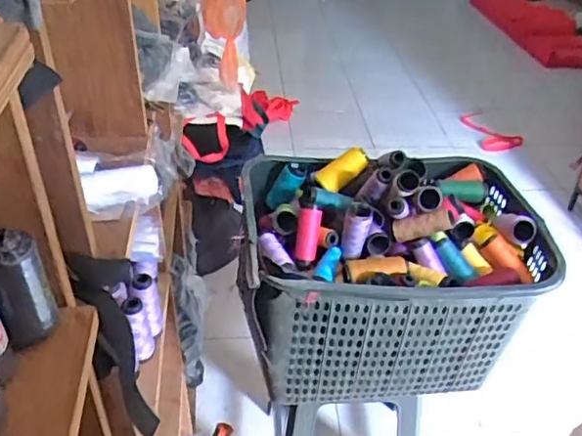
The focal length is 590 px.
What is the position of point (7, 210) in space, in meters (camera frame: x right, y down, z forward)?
(-0.251, -0.006, 0.534)

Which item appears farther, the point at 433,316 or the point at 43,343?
the point at 433,316

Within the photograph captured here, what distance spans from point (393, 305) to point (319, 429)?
2.395 ft

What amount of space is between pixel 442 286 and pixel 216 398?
0.901m

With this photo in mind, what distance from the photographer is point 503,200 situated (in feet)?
3.933

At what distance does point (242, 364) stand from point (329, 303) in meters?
0.960

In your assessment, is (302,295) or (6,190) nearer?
(6,190)

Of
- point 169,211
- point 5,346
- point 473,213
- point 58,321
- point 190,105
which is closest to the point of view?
point 5,346

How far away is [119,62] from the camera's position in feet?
2.981

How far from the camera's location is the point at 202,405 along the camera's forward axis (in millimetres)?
1597

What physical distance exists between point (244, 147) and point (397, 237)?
86.8cm

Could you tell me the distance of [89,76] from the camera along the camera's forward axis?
918mm

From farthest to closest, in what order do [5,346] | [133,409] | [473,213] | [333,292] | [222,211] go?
[222,211]
[473,213]
[333,292]
[133,409]
[5,346]

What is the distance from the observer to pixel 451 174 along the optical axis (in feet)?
4.066

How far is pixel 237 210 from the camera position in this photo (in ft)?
6.734

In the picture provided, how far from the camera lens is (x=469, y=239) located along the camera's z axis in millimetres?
1094

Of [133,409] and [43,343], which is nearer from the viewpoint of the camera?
[43,343]

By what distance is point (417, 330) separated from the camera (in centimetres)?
100.0

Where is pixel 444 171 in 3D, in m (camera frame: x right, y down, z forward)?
(0.331, -0.100, 1.262)

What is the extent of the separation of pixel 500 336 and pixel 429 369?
139 mm

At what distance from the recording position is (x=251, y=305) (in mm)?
982

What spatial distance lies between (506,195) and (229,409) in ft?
3.053

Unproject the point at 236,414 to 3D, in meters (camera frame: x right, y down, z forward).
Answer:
(-0.148, 0.533, 1.606)
